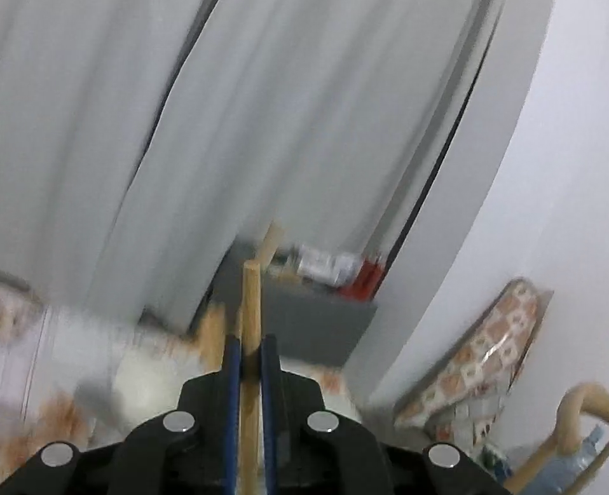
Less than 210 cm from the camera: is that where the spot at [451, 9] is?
Yes.
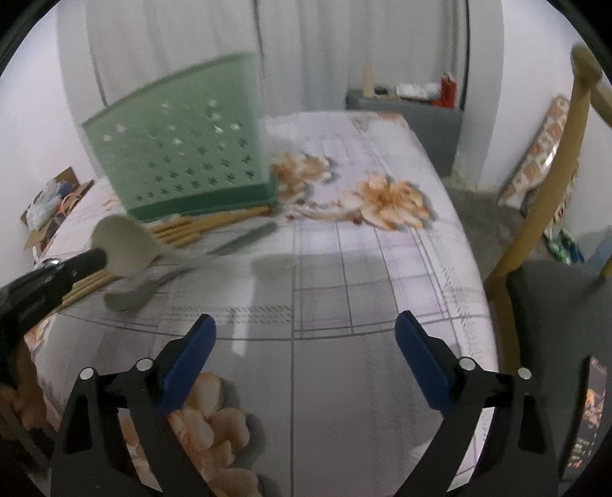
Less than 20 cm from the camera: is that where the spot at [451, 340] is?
Yes.
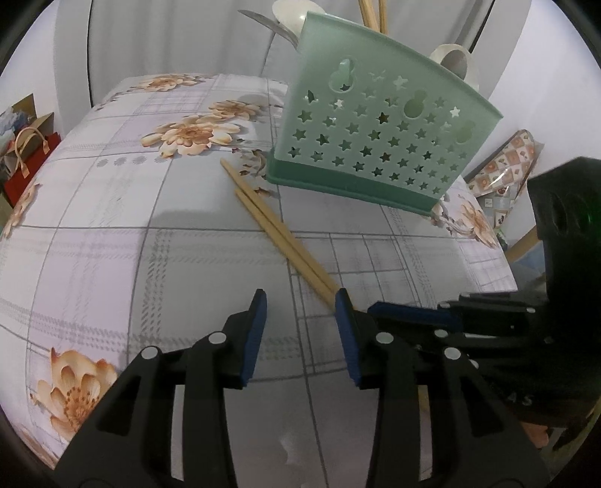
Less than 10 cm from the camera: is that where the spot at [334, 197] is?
No.
